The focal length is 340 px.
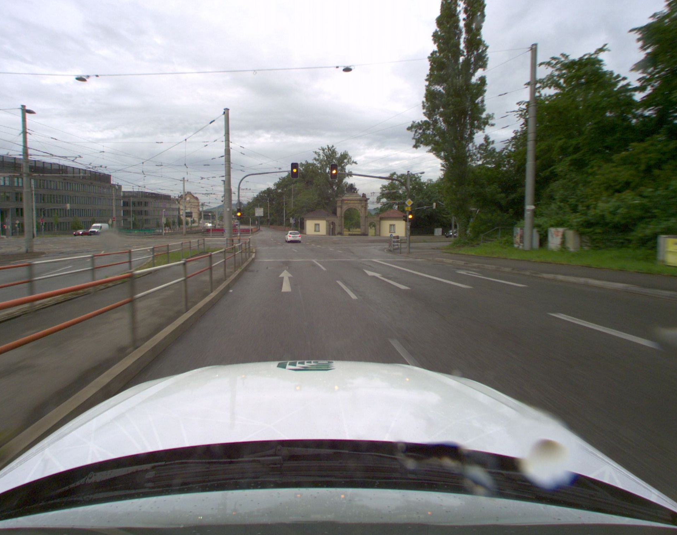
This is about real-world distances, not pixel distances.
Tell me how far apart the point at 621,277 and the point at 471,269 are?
5179 mm

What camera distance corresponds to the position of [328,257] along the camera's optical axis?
2178 centimetres

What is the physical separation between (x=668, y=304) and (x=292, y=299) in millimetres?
7783

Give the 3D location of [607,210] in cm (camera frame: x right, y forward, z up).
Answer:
(1074, 1506, 234)

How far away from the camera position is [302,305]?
7.61 meters

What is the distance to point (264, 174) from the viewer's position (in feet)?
74.6

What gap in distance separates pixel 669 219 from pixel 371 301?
41.6 ft

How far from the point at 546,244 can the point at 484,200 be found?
465 inches

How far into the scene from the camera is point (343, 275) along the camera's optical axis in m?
12.7

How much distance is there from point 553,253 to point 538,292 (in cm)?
1046

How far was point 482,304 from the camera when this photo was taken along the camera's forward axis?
781cm

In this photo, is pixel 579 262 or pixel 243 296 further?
pixel 579 262

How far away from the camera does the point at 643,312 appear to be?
7190 millimetres

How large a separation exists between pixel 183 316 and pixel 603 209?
55.5ft

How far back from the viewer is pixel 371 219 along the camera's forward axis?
71.9m

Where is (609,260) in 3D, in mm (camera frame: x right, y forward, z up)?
(9648, 13647, 308)

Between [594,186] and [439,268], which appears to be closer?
[439,268]

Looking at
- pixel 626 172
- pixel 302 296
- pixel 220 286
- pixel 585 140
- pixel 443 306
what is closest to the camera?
pixel 443 306

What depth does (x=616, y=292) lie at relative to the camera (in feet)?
30.3

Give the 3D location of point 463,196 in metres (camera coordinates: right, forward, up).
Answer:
(10.14, 29.43, 5.92)

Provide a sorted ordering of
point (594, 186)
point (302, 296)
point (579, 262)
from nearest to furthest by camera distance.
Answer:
point (302, 296), point (579, 262), point (594, 186)

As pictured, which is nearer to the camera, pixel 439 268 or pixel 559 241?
pixel 439 268

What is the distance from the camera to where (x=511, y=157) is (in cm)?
3104
